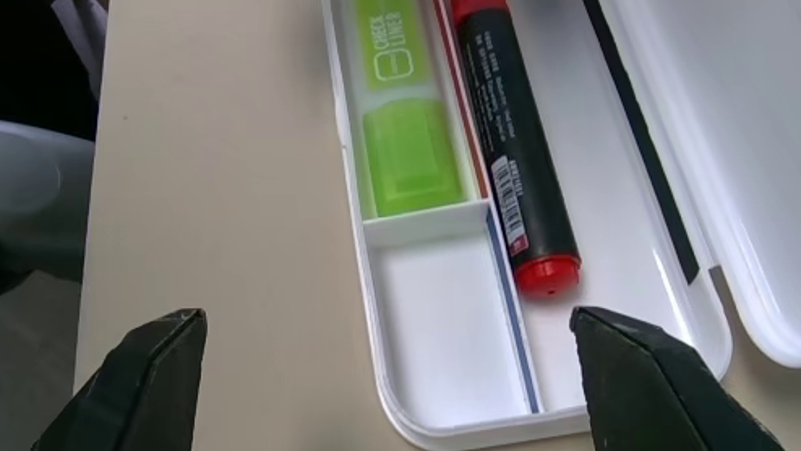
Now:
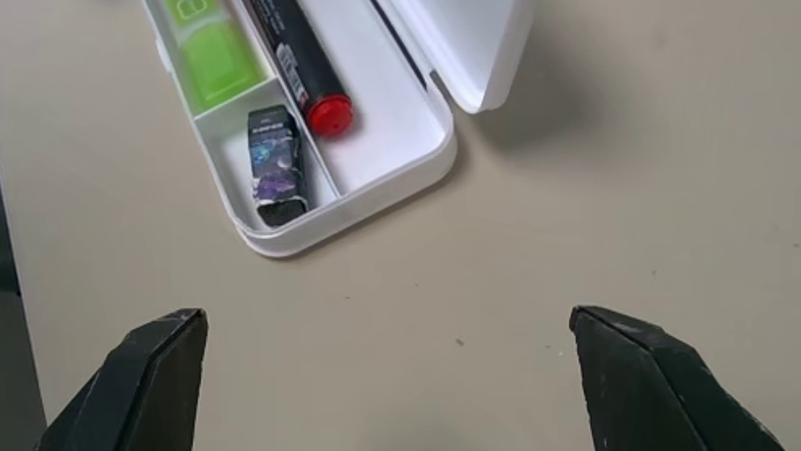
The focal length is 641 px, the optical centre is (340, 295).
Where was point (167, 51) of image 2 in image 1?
[348, 115]
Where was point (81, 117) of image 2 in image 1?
[212, 161]
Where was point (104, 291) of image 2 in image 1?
hidden
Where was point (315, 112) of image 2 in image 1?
[532, 269]
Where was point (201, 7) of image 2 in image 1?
[405, 71]
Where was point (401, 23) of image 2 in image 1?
[676, 178]
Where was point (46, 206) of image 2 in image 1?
[138, 265]
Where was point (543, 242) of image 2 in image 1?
out of view
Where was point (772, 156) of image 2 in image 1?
out of view
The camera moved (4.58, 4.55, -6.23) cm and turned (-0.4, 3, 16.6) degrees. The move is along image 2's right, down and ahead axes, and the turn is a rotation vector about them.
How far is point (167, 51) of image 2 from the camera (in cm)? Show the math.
Match in image 1: (348, 115)
Lens distortion: small
Corrected for the turn = (348, 115) rotated by (0.4, -3, -16.6) degrees = (262, 120)
Shift in x = 262 − 167 = 95 px
Pixels from centre = 262 − 340 = -78 px
Depth = (focal length × move right − pixels from centre × move ahead) / shift = (641 × 4.58 − (-78) × (-6.23)) / 95 = (2935.78 − 485.94) / 95 = 2449.84 / 95 = 25.8 cm
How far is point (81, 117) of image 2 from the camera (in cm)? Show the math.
Match in image 1: (212, 161)
Lens distortion: small
Corrected for the turn = (212, 161) rotated by (0.4, -3, -16.6) degrees = (143, 202)
Shift in y = 202 − 117 = 85 px
Pixels from centre = 202 − 295 = -93 px
Depth = (focal length × move down − pixels from centre × move ahead) / shift = (641 × 4.55 − (-93) × (-6.23)) / 85 = (2916.55 − 579.39) / 85 = 2337.16 / 85 = 27.5 cm
